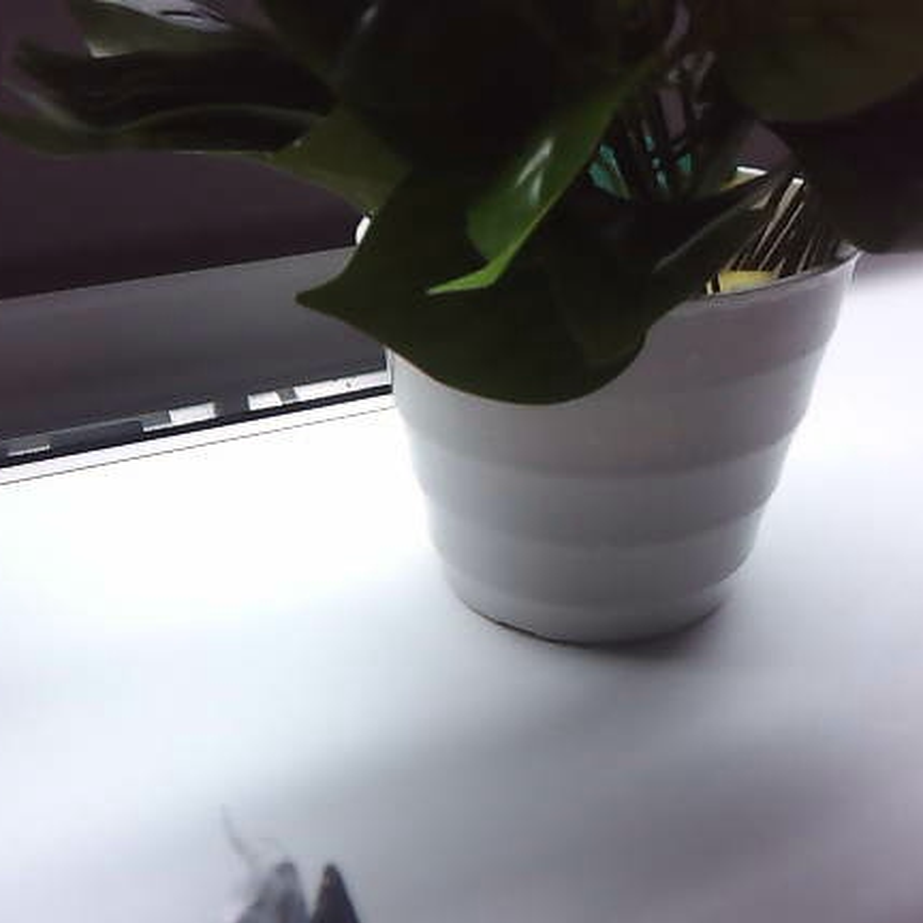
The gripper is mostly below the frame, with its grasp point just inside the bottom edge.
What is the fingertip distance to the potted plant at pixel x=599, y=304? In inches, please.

Roughly 4.9 in.

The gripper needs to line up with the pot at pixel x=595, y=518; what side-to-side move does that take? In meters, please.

Close to 0.069 m right.

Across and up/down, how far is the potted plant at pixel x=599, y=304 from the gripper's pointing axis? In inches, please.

Move 1.8 in right and 1.0 in up.

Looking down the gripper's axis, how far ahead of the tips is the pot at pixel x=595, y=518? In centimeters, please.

19.7 cm from the fingertips.

